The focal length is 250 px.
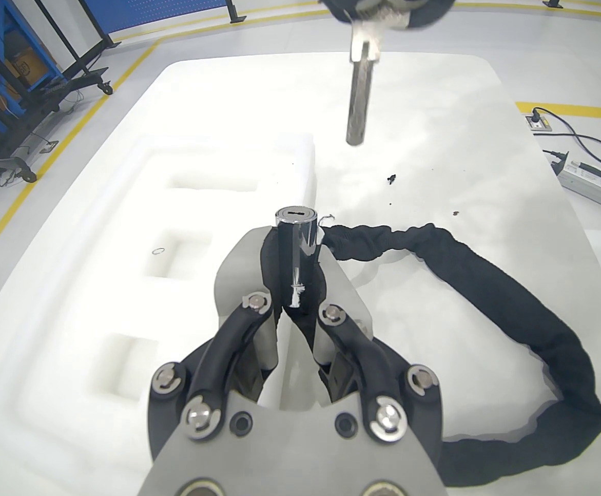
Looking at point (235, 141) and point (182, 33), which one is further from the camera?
point (182, 33)

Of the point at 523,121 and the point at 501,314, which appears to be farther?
the point at 523,121

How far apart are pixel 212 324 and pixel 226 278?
90 millimetres

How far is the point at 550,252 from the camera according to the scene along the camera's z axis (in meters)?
0.214

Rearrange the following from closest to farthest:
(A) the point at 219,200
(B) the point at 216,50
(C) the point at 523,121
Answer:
1. (A) the point at 219,200
2. (C) the point at 523,121
3. (B) the point at 216,50

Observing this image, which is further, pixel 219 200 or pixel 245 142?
pixel 245 142

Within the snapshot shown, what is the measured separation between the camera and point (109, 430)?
137 millimetres

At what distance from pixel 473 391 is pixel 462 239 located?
0.130m

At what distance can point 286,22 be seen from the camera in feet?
7.018

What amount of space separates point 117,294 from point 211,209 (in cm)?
10.3

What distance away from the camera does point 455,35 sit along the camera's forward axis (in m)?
1.697

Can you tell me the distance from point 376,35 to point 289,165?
173 millimetres

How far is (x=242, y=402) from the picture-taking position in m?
0.062

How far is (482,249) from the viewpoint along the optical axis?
8.73 inches

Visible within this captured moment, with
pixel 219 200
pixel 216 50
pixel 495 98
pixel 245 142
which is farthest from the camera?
pixel 216 50

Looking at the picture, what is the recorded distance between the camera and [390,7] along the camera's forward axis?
6.9 centimetres

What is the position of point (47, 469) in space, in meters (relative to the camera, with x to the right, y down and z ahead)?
(-0.152, 0.134, 0.123)

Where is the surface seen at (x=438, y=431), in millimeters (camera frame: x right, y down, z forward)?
(35, 47, 60)

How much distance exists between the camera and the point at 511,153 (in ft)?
0.930

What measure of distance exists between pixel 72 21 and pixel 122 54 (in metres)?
0.583

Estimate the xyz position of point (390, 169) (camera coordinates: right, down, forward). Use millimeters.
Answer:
(104, -91, 284)

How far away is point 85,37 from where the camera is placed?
92.27 inches

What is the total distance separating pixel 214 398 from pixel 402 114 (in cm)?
38.9
